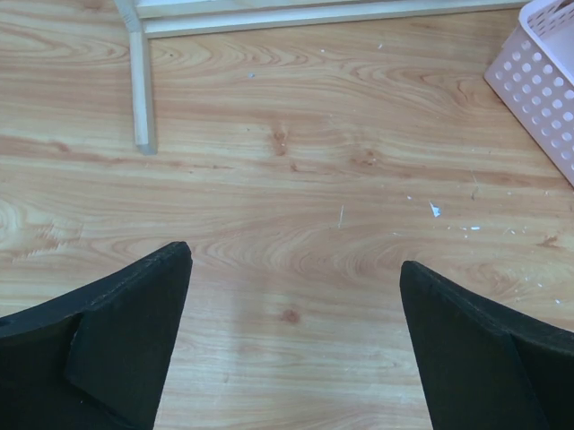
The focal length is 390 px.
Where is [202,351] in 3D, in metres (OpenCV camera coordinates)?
(-0.073, 0.117, 0.331)

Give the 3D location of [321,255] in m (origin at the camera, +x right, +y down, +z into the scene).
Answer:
(0.032, 0.038, 0.358)

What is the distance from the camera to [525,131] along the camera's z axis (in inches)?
15.88

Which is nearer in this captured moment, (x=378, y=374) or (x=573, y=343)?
(x=573, y=343)

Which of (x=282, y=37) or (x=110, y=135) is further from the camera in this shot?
(x=282, y=37)

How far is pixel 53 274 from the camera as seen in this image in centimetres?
34.1

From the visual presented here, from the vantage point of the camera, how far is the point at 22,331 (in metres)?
0.071

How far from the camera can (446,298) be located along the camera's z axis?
0.105 metres

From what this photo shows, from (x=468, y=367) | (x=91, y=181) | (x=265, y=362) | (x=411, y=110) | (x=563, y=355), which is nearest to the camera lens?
(x=563, y=355)

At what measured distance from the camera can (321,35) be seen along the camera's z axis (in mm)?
422

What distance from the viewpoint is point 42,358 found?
70 millimetres

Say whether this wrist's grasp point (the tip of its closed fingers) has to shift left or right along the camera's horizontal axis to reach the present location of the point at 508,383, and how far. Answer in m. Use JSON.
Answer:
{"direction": "right", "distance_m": 0.043}

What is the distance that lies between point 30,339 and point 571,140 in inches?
17.13

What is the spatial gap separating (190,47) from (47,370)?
0.401 meters

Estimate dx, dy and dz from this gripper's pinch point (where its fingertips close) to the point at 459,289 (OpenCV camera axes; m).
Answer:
(0.049, 0.002, -0.038)

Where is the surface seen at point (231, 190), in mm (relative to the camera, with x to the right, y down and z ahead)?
(-52, -23, 371)

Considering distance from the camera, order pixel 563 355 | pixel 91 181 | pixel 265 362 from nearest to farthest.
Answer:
1. pixel 563 355
2. pixel 265 362
3. pixel 91 181

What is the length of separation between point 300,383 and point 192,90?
30.0cm

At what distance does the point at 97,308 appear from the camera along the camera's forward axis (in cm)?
9.2

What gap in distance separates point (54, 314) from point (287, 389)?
277 millimetres

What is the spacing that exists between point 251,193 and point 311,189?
58mm

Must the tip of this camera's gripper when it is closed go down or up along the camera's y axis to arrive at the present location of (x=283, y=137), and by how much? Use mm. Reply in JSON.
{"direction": "up", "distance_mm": 97}

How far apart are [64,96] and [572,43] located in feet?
1.818

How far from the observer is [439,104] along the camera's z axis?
407 mm

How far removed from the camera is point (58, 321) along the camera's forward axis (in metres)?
0.078

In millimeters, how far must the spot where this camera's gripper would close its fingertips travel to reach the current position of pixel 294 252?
210

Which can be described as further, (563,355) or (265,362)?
(265,362)
